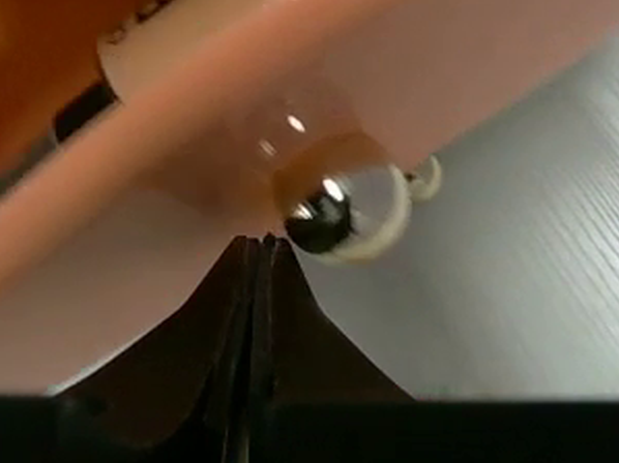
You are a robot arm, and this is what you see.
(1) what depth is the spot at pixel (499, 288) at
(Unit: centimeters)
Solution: It's roughly 33.6 centimeters from the lens.
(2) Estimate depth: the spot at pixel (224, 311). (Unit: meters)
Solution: About 0.106 meters.
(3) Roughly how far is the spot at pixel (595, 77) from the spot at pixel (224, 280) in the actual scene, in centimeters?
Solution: roughly 25.5 centimeters
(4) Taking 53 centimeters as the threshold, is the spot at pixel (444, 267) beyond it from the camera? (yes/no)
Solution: no
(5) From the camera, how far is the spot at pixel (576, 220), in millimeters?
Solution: Its depth is about 327 millimeters.
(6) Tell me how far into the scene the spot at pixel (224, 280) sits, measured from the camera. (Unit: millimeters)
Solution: 119 millimeters from the camera.
